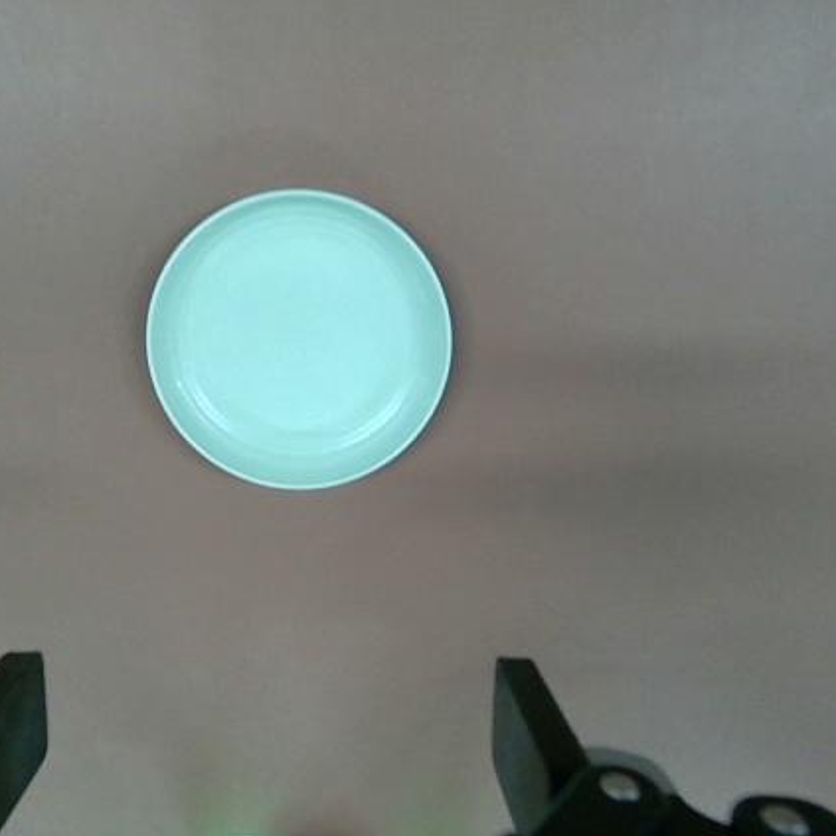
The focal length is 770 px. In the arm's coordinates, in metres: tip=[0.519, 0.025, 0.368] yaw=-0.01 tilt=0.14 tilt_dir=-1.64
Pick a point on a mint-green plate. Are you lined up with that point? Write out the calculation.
Mint-green plate: pixel (297, 323)
Where the gripper would land: (309, 347)
Offset right in the image ~ -0.007 m
Offset up in the image ~ 0.016 m
Image right, in the arm's axes = (cos(yaw), sin(yaw)) = (cos(-0.01), sin(-0.01)) = (1.000, -0.010)
Image up, in the arm's axes = (-sin(yaw), cos(yaw)) = (0.010, 1.000)
Move = offset right * image right + offset up * image up = -0.007 * (1.000, -0.010) + 0.016 * (0.010, 1.000) = (-0.007, 0.016) m
Target = tip + move = (0.519, 0.025) + (-0.007, 0.016) = (0.512, 0.041) m
Distance to move = sqrt((-0.007)**2 + 0.016**2) = 0.017 m
Lined up (within 0.02 m)? 0.017 < 0.02, so yes
